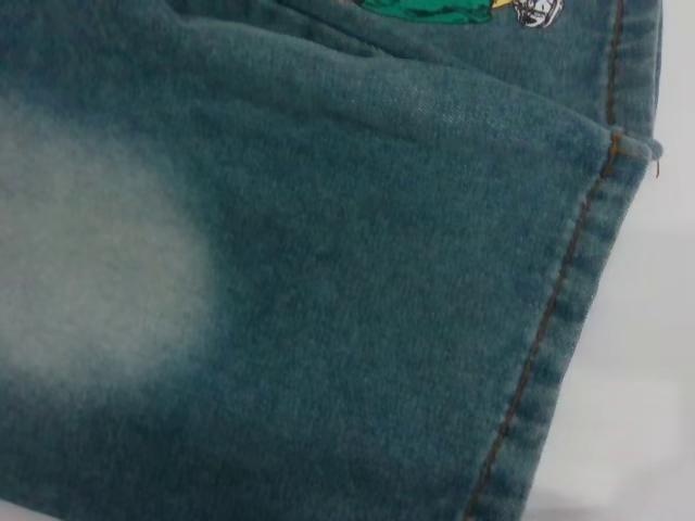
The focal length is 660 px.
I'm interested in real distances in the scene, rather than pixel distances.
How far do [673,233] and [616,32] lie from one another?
0.08 meters

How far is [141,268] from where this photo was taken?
9.01 inches

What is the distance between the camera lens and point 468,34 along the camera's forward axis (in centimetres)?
25.9

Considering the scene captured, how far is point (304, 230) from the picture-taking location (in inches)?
9.03

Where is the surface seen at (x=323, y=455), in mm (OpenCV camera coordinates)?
(-10, 62, 211)

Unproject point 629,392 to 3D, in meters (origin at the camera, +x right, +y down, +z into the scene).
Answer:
(0.091, 0.043, 0.220)

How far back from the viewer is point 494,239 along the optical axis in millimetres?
228

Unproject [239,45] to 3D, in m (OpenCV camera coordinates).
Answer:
(-0.040, -0.076, 0.232)

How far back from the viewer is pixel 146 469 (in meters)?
0.21

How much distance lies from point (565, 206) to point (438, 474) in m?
0.10

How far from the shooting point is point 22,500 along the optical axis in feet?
0.69

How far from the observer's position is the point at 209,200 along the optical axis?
23.4 cm

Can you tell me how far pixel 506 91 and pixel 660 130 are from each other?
2.57 inches

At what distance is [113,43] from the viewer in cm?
24.1

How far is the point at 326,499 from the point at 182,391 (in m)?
0.06

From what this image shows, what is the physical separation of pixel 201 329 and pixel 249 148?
0.218 ft

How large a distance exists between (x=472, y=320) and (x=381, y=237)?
0.138 ft

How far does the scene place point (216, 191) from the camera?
23.4cm
